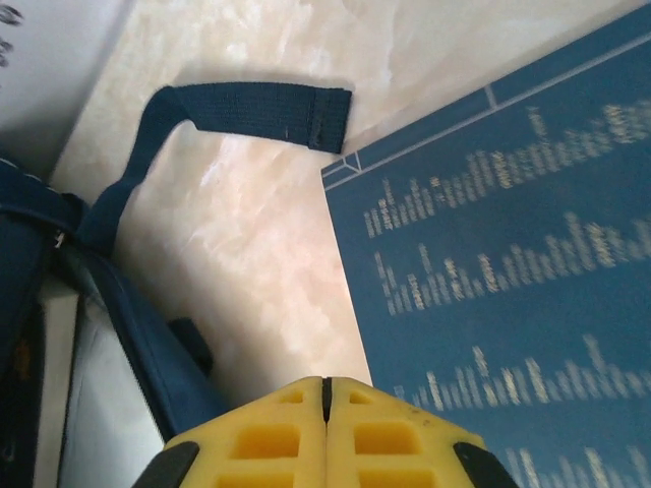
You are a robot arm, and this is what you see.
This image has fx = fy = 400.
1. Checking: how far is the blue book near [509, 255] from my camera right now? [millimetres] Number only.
119
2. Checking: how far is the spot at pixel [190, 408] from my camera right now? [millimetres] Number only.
172
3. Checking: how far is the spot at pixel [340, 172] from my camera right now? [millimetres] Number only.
157
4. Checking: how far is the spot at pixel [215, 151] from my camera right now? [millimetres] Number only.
207
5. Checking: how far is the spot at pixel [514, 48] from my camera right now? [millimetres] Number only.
125
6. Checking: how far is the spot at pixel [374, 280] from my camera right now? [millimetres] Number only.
145
